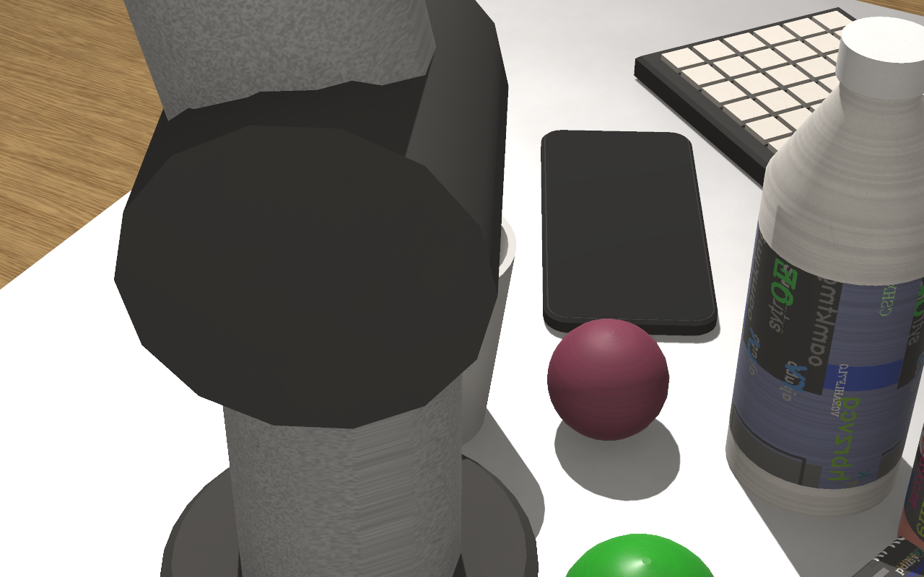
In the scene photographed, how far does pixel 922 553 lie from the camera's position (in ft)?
1.676

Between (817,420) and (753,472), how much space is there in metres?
0.041

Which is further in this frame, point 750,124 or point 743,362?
point 750,124

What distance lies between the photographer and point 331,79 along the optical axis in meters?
0.371

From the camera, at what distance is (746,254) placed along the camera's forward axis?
70.3cm

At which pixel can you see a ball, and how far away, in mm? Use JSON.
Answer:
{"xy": [608, 379], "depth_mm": 577}

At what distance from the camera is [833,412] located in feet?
1.781

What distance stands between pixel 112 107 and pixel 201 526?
2.078 metres

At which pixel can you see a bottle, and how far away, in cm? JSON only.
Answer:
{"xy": [838, 289], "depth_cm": 51.2}

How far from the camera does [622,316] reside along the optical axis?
0.654 meters

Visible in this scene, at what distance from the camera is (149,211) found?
0.374m

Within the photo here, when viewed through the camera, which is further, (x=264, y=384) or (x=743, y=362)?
(x=743, y=362)

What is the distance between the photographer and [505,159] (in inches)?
30.10

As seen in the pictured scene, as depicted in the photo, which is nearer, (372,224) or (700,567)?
(372,224)

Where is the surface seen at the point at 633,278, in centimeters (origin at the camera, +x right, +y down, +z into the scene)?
(7.3, -0.4, 67.5)

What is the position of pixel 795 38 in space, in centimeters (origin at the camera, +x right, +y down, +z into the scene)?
(17.5, -13.1, 82.8)

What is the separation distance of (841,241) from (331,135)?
0.685 ft

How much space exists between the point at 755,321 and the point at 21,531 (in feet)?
0.891

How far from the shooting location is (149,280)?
0.386m
